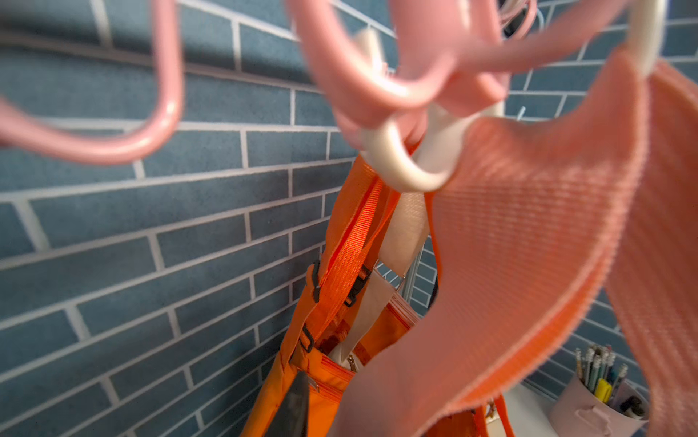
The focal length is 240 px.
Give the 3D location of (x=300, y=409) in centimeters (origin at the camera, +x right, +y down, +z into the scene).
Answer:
(-1.2, 4.7, 7.1)

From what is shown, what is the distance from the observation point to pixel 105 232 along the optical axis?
7.82 inches

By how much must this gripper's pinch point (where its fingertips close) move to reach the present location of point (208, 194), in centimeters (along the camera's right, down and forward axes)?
(-13.4, -8.8, 15.2)

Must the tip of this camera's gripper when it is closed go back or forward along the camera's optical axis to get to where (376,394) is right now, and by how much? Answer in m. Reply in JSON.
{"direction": "back", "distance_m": 0.020}

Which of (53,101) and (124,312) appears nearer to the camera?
(53,101)

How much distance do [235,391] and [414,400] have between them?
1.339 feet

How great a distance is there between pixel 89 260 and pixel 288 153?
0.205m

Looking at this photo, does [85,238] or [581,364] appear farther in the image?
[581,364]

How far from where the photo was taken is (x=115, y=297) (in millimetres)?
219

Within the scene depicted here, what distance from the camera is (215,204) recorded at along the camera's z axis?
0.843ft

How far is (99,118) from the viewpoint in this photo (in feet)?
0.577

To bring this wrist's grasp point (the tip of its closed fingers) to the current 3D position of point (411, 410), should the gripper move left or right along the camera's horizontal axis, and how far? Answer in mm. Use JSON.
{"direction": "right", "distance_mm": 18}

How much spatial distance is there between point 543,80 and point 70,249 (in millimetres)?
708

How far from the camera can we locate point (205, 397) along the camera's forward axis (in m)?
0.337

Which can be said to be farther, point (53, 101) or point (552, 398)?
point (552, 398)

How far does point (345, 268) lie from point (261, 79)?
0.199 metres

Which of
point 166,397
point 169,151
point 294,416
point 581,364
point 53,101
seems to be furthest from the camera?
point 581,364

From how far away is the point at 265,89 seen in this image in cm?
25.5

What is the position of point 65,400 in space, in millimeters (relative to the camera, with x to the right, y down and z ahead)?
(-248, 139, 218)

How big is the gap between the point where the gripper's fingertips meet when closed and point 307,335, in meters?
0.182

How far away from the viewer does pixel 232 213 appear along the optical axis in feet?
0.897

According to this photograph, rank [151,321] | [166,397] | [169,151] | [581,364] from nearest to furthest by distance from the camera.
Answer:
[169,151] < [151,321] < [166,397] < [581,364]

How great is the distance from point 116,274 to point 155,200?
68 mm

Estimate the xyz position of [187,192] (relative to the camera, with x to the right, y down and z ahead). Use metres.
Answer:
(-0.147, -0.037, 0.233)

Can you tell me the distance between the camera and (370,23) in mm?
327

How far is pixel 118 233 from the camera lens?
0.205 m

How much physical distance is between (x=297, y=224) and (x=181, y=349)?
19.8cm
